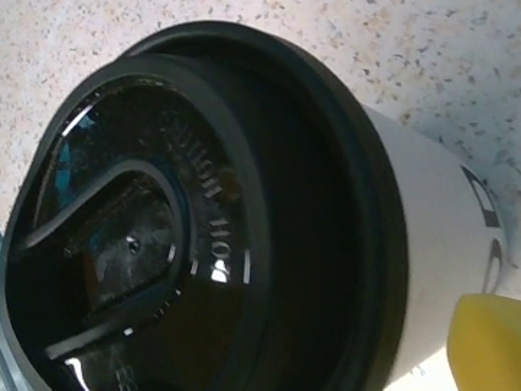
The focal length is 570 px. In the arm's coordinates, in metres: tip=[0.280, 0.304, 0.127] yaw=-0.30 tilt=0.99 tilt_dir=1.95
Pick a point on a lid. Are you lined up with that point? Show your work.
Lid: at (184, 267)
Spot straight below the gripper: (193, 323)
Gap right in the picture ≈ 0.001 m
Gap up in the picture ≈ 0.009 m
Picture right, in the arm's axes = (cos(yaw), sin(yaw)) = (cos(-0.30), sin(-0.30)) = (0.955, -0.296)
Picture up, in the arm's axes = (-sin(yaw), cos(yaw)) = (0.296, 0.955)
Move = gap right × picture right + gap up × picture up = 0.001 × (0.955, -0.296) + 0.009 × (0.296, 0.955) = (0.004, 0.008) m
New position = tip + move = (0.280, 0.304) + (0.004, 0.008) = (0.284, 0.312) m
Length of the move = √(0.004² + 0.008²) = 0.009 m
Lined up (within 0.02 m)? 0.009 < 0.02, so yes
